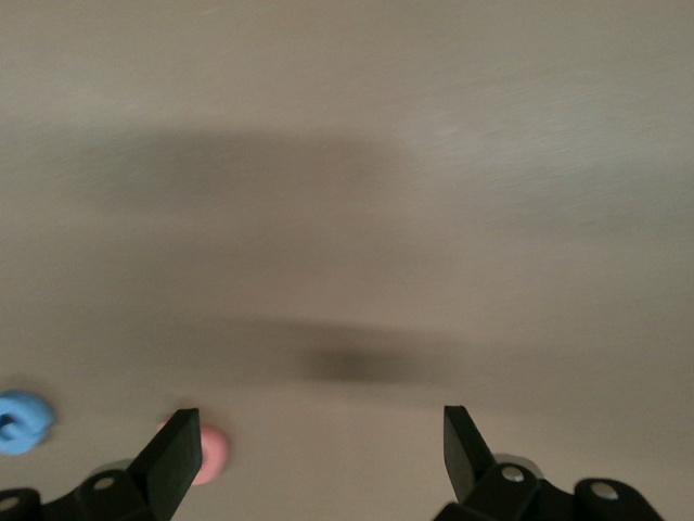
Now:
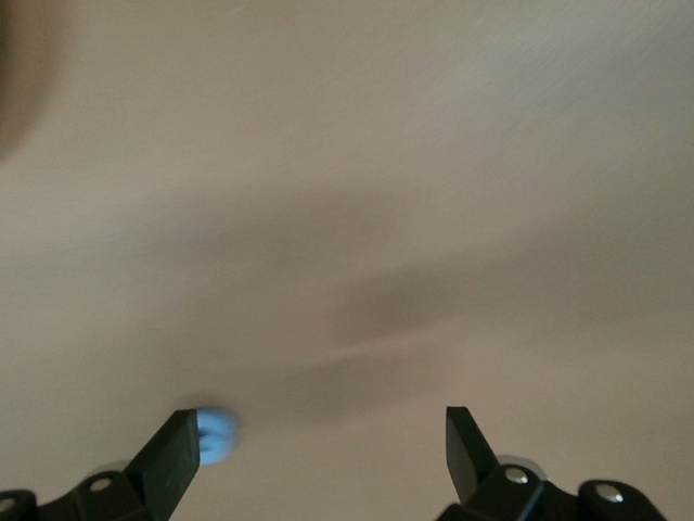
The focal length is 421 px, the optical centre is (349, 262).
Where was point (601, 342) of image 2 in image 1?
[431, 474]
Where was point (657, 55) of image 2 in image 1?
[579, 241]
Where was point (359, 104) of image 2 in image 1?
[287, 162]
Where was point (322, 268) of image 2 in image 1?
[190, 304]
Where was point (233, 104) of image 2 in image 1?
[157, 104]
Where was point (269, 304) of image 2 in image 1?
[122, 317]
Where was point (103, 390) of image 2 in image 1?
out of view
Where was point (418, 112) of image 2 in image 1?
[342, 195]
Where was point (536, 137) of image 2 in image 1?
[444, 266]
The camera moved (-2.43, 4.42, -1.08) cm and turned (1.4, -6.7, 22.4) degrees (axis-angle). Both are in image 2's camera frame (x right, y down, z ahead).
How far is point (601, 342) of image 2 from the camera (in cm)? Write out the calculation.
Same point in image 1: (431, 474)
Lens distortion: small
Corrected for the turn = (431, 474) rotated by (-1.4, 6.7, -22.4) degrees = (566, 436)
Shift in y = 436 - 342 = 94 px
Pixels from centre = 436 - 262 = 174 px
Depth = (focal length * move down - pixels from centre * move ahead) / shift = (421 * 4.42 - 174 * (-1.08)) / 94 = (1860.82 - (-187.92)) / 94 = 2048.74 / 94 = 21.8 cm
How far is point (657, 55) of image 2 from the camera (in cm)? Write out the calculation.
Same point in image 1: (579, 241)
Lens distortion: small
Corrected for the turn = (579, 241) rotated by (-1.4, 6.7, -22.4) degrees = (619, 148)
Shift in y = 148 - 55 = 93 px
Pixels from centre = 148 - 262 = -114 px
Depth = (focal length * move down - pixels from centre * move ahead) / shift = (421 * 4.42 - (-114) * (-1.08)) / 93 = (1860.82 - 123.12) / 93 = 1737.7 / 93 = 18.7 cm
